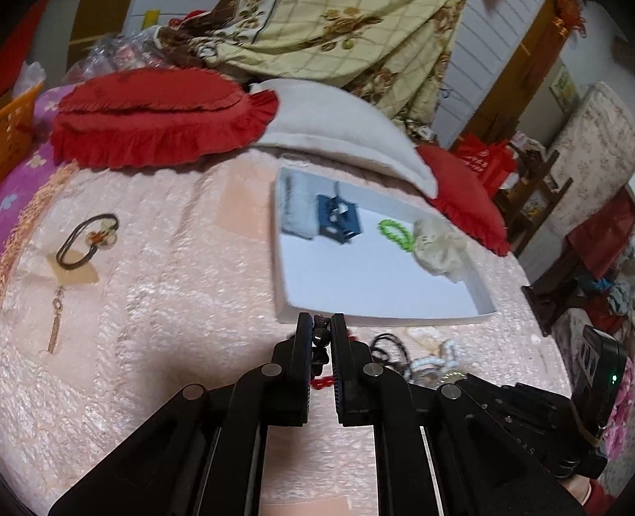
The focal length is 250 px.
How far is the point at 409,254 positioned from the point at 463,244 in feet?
0.384

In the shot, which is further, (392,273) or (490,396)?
(392,273)

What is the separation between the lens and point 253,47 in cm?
61.2

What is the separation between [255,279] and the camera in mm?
232

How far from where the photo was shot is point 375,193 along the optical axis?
0.379m

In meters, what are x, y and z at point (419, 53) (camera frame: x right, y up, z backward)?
(0.403, 0.816, -0.706)

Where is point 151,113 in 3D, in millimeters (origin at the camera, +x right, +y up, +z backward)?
(-206, 180, -226)

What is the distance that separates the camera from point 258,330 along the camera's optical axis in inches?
7.92

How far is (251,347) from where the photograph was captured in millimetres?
189

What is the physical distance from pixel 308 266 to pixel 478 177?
1188 mm

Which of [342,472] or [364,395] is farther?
[342,472]

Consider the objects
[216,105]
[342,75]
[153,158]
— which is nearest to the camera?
[153,158]

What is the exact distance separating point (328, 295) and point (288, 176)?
0.155m

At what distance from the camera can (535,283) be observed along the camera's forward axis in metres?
1.376

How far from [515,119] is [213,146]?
1588mm

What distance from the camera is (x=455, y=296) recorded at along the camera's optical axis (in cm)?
35.3

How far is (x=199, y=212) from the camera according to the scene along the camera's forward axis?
24.6 cm
